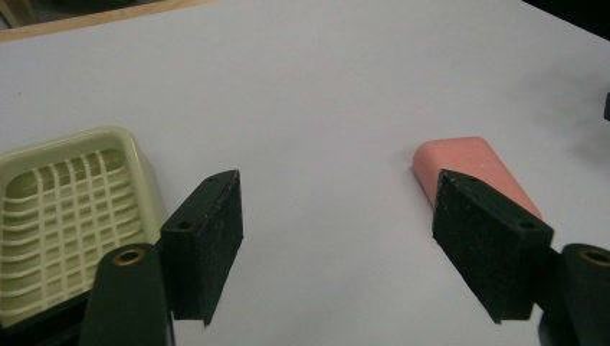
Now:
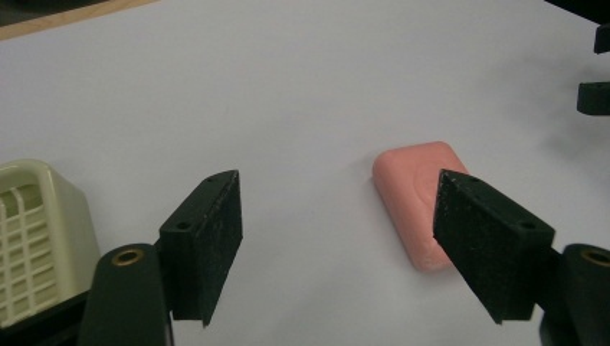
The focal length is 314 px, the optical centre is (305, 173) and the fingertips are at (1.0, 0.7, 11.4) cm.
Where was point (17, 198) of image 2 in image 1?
[100, 160]
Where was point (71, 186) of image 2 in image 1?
[143, 155]
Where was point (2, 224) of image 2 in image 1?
[88, 181]
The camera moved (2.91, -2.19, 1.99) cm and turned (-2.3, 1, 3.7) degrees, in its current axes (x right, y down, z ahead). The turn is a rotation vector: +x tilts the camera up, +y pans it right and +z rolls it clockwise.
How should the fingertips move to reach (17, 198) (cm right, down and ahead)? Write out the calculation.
Same point in image 1: (100, 160)
Lens distortion: small
Without the rotation = (100, 160) rotated by (2.3, -1, -3.7) degrees = (91, 161)
Parallax in x = 91 - 17 = 74 px
Pixels from centre = 91 - 305 = -214 px
Depth = (focal length · move right - pixels from centre · move ahead) / parallax = (314 · 2.91 - (-214) · 1.99) / 74 = (913.74 - (-425.86)) / 74 = 1339.6 / 74 = 18.1 cm
Right of the camera ≈ -16.8 cm
Down from the camera ≈ 1.5 cm
From the fingertips = (right, down, depth) - fingertips = (-16.8, 1.5, 18.1) - (1.0, 0.7, 11.4) = (-17.8, 0.8, 6.7) cm
Between the fingers? no
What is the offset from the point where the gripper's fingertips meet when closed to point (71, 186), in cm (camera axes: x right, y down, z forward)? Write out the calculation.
Same point in image 1: (143, 155)
Lens distortion: small
Without the rotation = (143, 155) rotated by (2.3, -1, -3.7) degrees = (134, 153)
Parallax in x = 134 - 71 = 63 px
Pixels from centre = 134 - 305 = -171 px
Depth = (focal length · move right - pixels from centre · move ahead) / parallax = (314 · 2.91 - (-171) · 1.99) / 63 = (913.74 - (-340.29)) / 63 = 1254.03 / 63 = 19.9 cm
Right of the camera ≈ -15.1 cm
Down from the camera ≈ 0.9 cm
From the fingertips = (right, down, depth) - fingertips = (-15.1, 0.9, 19.9) - (1.0, 0.7, 11.4) = (-16.1, 0.2, 8.5) cm
Between the fingers? no
